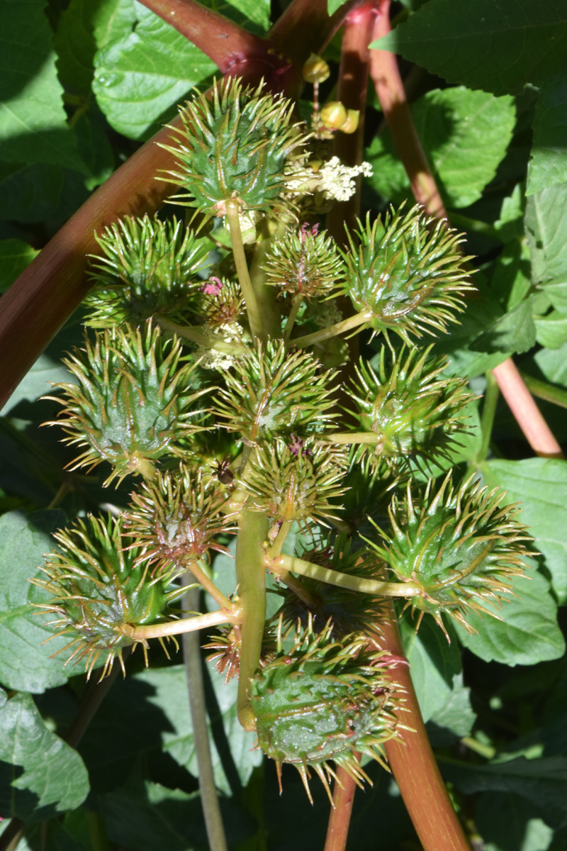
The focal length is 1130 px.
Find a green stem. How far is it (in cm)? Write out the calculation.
Location: (250, 605)
Endpoints: (246, 729), (254, 511)
Span in pixels = √((254 - 246)² + (729 - 511)²) = 218 px
Physical span ≈ 3.8 cm
Distance from the camera = focal length × physical span / span in pixels = 1130 × 3.8 / 218 = 19.7 cm
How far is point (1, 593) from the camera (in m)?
0.27
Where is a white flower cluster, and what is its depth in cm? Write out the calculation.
Location: (341, 179)
Endpoints: (319, 187), (371, 167)
Span in pixels = √((371 - 319)² + (187 - 167)²) = 56 px
Physical span ≈ 1.2 cm
Distance from the camera = focal length × physical span / span in pixels = 1130 × 1.2 / 56 = 24.2 cm
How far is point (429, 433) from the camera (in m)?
0.21
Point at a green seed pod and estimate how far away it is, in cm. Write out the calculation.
Location: (324, 705)
Endpoints: (268, 756), (383, 652)
Span in pixels = √((383 - 268)² + (756 - 652)²) = 155 px
Physical span ≈ 2.5 cm
Distance from the camera = focal length × physical span / span in pixels = 1130 × 2.5 / 155 = 18.2 cm
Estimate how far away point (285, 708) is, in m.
0.18
